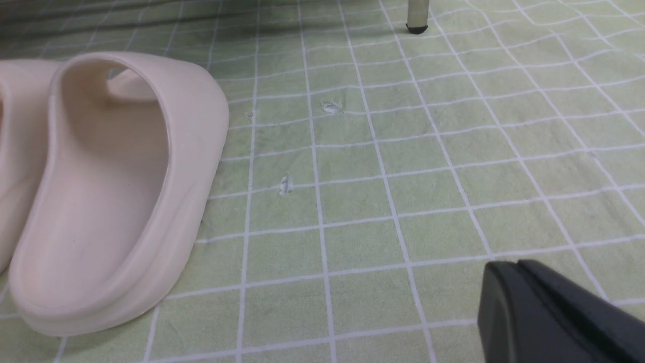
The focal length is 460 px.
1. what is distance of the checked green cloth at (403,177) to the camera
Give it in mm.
Around 328 millimetres.
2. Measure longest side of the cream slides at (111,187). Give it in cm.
I'd guess 18.9 centimetres.
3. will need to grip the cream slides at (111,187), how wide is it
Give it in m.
The cream slides at (111,187): about 0.100 metres.
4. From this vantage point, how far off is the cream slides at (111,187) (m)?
0.316 metres.
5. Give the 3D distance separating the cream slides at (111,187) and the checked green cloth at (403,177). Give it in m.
About 0.204 metres apart.
